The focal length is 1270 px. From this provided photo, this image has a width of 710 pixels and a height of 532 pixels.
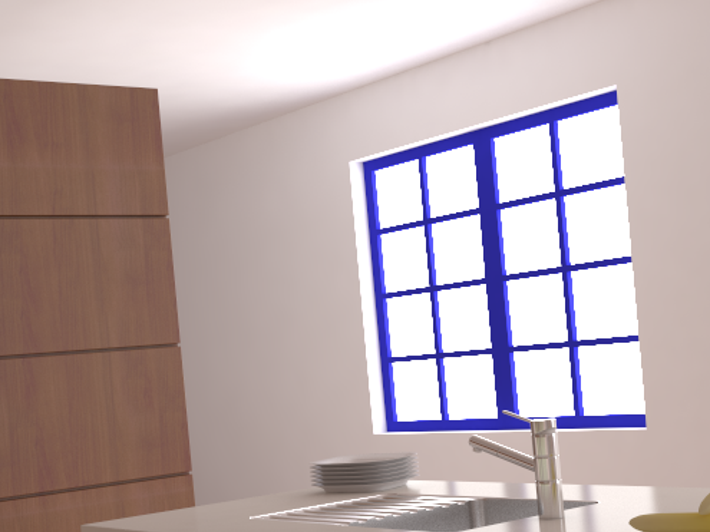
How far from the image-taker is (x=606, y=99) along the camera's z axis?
221 inches

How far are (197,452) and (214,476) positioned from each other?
0.75ft

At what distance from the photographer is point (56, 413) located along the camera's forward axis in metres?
3.62

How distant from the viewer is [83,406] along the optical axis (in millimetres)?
3675

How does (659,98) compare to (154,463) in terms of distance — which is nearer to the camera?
(154,463)

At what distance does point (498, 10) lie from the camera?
18.0 feet

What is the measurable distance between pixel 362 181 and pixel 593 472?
207cm

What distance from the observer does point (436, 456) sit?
6.29 meters

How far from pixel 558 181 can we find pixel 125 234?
256 cm

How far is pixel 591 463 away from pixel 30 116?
3016mm

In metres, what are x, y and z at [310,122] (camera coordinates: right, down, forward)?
(-0.25, -0.77, 6.99)

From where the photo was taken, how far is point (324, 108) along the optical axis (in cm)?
689

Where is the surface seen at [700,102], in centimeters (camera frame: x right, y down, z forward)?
(133, -63, 515)

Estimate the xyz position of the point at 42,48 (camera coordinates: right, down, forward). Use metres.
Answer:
(-1.29, -0.90, 5.24)

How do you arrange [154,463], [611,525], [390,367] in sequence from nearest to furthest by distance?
[611,525] < [154,463] < [390,367]

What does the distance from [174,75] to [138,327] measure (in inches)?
94.0

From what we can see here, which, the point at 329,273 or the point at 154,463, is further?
the point at 329,273

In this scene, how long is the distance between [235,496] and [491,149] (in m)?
2.80

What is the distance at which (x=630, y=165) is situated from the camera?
17.7ft

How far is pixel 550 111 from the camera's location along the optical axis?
19.2 ft

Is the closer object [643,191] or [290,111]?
[643,191]

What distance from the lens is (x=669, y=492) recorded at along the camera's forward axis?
2441 mm

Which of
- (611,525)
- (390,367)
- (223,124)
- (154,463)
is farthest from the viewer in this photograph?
(223,124)
